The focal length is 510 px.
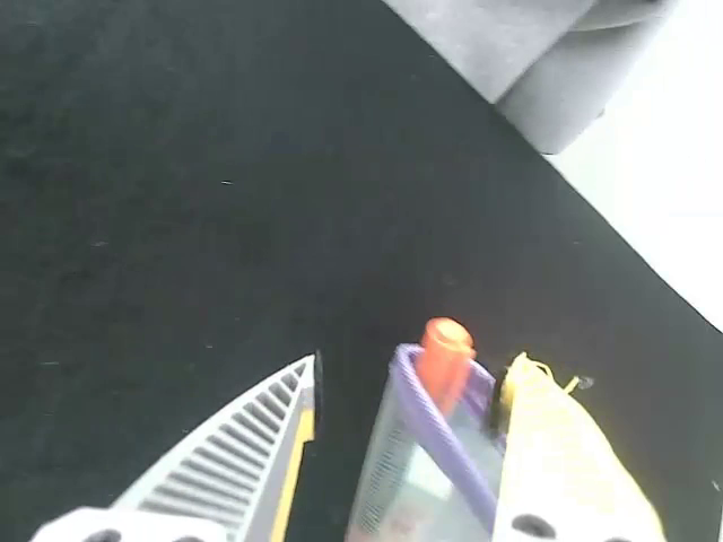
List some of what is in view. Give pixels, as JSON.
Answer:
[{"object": "rounded cap", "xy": [445, 352]}]

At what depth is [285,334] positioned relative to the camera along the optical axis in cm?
35.7

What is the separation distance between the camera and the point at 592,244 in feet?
1.875

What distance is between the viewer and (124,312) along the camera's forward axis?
303 millimetres

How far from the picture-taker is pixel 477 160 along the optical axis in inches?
19.28

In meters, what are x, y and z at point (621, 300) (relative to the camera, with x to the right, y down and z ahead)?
(0.309, 0.039, 0.587)

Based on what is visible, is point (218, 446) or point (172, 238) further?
point (172, 238)

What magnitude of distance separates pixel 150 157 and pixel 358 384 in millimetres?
213

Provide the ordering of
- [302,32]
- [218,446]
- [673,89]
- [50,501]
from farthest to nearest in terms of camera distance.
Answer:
[673,89], [302,32], [50,501], [218,446]

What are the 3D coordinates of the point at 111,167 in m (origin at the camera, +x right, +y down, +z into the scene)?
(-0.144, -0.060, 0.311)

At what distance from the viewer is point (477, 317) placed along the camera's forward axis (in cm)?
46.0

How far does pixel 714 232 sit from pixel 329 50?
0.739 m

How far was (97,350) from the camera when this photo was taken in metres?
0.293

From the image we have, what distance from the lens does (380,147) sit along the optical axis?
0.427 metres

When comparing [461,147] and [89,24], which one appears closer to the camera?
[89,24]

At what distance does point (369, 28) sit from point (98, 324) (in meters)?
0.321

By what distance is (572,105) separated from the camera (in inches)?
20.35
